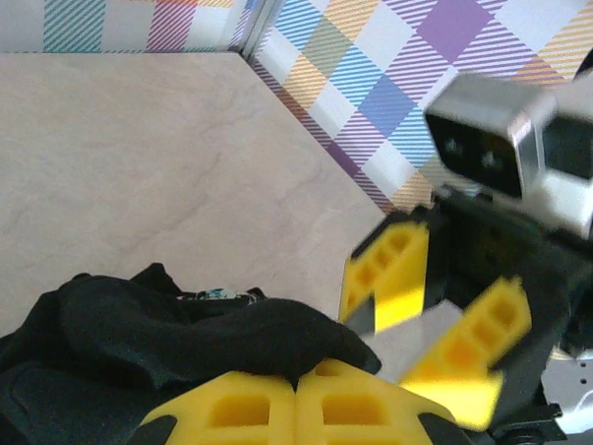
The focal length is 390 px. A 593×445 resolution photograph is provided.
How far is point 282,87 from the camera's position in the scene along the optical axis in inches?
34.48

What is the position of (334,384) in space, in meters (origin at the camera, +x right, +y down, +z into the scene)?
(0.007, 0.031, 0.073)

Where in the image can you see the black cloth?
(181, 329)

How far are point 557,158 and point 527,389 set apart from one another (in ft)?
0.301

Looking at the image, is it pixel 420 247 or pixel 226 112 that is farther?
pixel 226 112

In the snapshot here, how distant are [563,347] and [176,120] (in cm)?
57.6

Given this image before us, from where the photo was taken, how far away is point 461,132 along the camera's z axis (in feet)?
0.494

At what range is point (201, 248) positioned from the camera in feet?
1.597

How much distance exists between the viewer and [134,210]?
471mm

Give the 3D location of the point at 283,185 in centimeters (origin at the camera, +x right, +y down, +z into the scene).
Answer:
(-2.1, -6.1, 64.3)

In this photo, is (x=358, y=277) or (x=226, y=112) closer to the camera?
(x=358, y=277)

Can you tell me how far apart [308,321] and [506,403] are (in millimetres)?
112

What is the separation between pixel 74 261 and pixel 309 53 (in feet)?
2.052

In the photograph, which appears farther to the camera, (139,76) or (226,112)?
(226,112)

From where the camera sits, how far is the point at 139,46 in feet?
2.227

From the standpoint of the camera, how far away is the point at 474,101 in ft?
0.470

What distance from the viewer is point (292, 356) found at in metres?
0.078

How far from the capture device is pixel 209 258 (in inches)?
19.03
